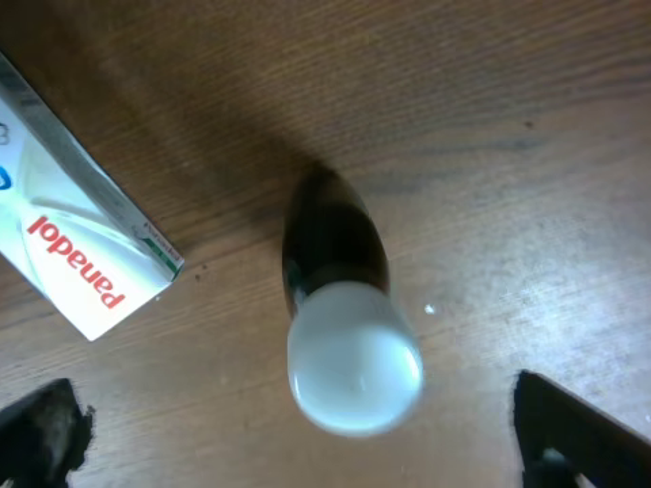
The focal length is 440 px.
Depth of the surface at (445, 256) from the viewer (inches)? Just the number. 8.2
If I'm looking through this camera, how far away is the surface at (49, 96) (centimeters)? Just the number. 17.5
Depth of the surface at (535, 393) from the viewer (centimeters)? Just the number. 9.2
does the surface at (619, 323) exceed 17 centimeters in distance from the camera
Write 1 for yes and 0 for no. 1
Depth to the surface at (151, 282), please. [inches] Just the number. 7.0
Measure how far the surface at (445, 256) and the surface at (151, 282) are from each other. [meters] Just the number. 0.132
